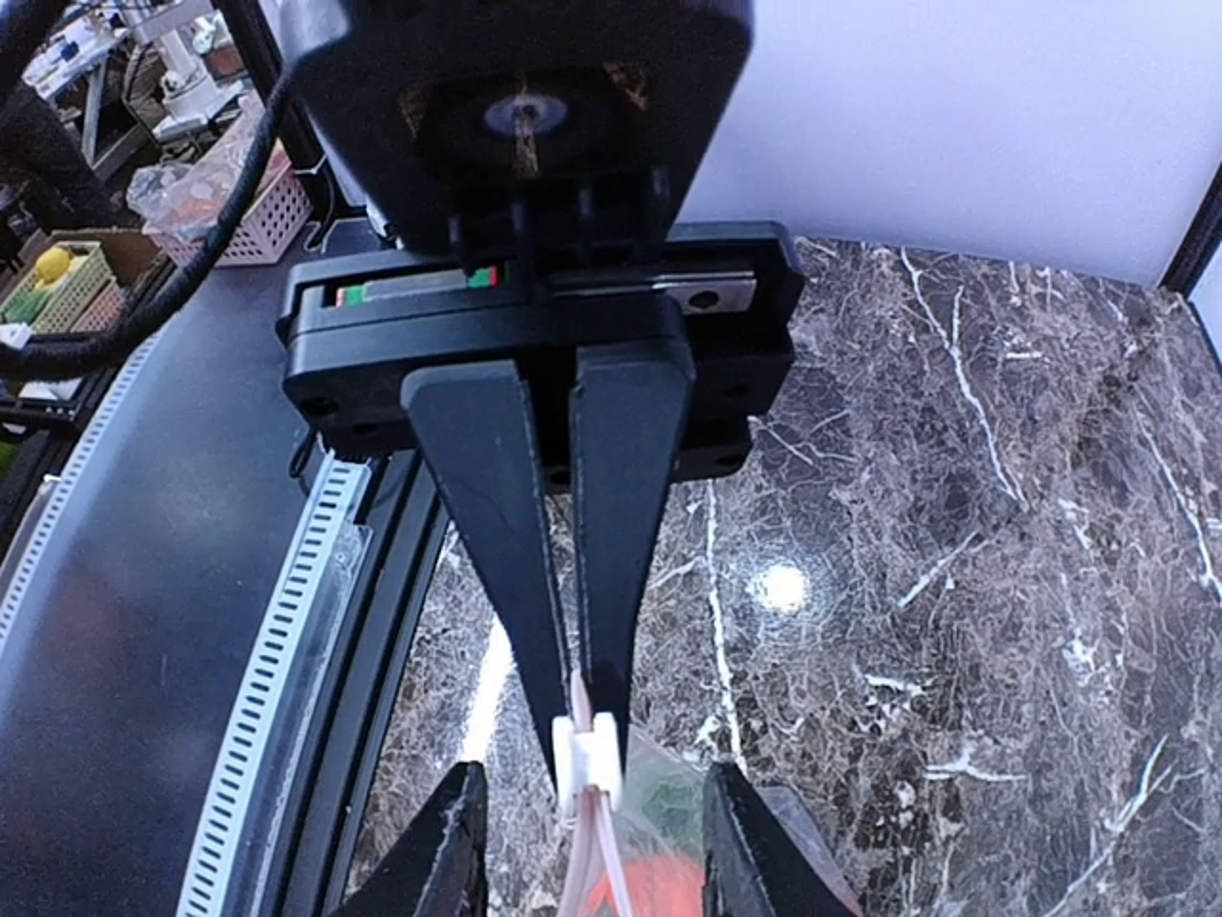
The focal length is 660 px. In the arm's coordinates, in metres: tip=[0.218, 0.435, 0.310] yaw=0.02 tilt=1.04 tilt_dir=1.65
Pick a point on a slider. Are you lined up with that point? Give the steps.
Slider: at (587, 751)
Spot straight below the gripper: (596, 793)
Offset right in the image ≈ -0.001 m
Offset up in the image ≈ 0.007 m
Image right, in the arm's axes = (cos(yaw), sin(yaw)) = (cos(0.02), sin(0.02)) = (1.000, 0.020)
Image up, in the arm's axes = (-sin(yaw), cos(yaw)) = (-0.020, 1.000)
Move = offset right · image right + offset up · image up = -0.001 · (1.000, 0.020) + 0.007 · (-0.020, 1.000) = (-0.001, 0.007) m
Goal = tip + move = (0.218, 0.435) + (-0.001, 0.007) = (0.217, 0.442) m
Distance to move = √((-0.001)² + 0.007²) = 0.007 m
Lined up (within 0.02 m)? 0.007 < 0.02, so yes
